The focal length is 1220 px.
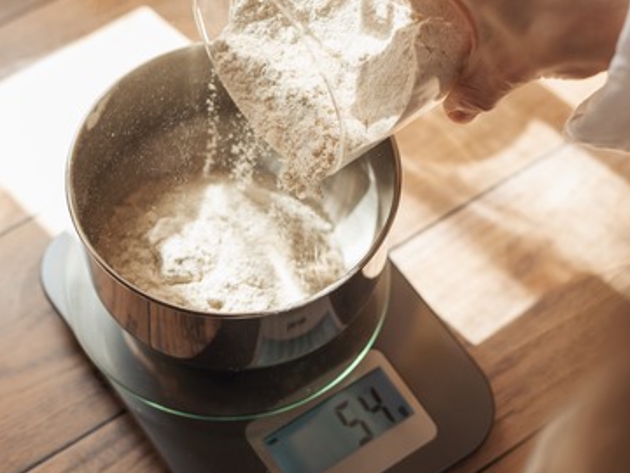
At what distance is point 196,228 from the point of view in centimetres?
88

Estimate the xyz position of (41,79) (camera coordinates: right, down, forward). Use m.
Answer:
(-0.24, -0.14, 1.06)

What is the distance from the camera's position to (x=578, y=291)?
0.98 meters

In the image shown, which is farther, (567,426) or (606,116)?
(606,116)

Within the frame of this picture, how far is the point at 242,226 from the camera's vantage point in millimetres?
882

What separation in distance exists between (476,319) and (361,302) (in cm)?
17

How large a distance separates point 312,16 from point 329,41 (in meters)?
0.02

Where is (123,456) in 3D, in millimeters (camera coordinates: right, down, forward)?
(-139, 158, 890)

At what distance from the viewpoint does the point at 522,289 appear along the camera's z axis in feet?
3.21

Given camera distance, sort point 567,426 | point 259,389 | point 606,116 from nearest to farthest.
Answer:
point 567,426 < point 606,116 < point 259,389

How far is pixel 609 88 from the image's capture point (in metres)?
0.65

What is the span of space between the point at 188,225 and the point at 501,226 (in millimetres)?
276

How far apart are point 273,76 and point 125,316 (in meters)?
0.19

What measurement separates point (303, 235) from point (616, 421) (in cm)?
62

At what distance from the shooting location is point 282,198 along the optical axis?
0.91 metres

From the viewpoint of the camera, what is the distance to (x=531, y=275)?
985mm

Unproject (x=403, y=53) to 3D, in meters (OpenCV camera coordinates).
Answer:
(0.05, -0.11, 0.71)

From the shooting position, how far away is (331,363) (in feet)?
2.89

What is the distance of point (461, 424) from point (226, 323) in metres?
0.23

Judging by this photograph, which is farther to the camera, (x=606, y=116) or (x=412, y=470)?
(x=412, y=470)

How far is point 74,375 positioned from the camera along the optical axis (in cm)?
92

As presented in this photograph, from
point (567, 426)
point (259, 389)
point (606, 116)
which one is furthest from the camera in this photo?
point (259, 389)

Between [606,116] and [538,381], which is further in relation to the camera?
[538,381]
